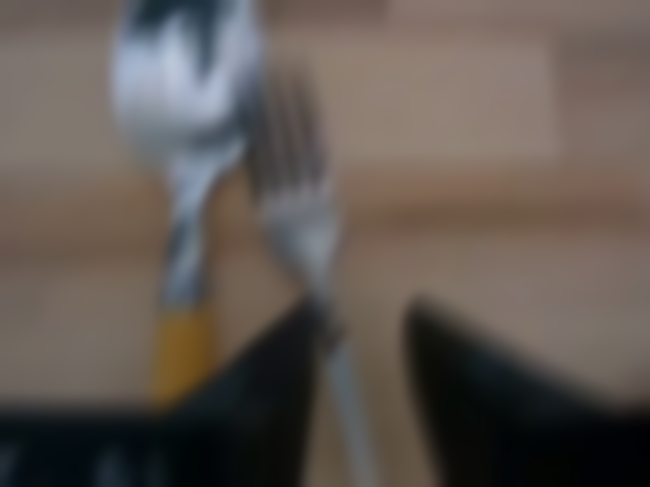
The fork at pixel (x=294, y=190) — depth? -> 0.118 meters or so.
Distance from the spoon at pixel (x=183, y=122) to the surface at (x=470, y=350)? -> Straight line: 0.089 meters.
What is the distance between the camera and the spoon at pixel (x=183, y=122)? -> That's 0.115 meters.
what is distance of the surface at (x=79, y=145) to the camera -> Maybe 0.119 meters.
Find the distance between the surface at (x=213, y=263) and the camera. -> 0.117 meters.
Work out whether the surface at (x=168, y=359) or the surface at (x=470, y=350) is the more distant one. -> I'd go with the surface at (x=168, y=359).
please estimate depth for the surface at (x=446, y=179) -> About 0.123 meters.
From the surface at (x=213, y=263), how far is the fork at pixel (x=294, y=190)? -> About 0.029 meters, straight-line.
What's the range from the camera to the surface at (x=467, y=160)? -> Estimated at 0.123 meters.
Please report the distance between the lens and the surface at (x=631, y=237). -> I'd estimate 0.123 meters.
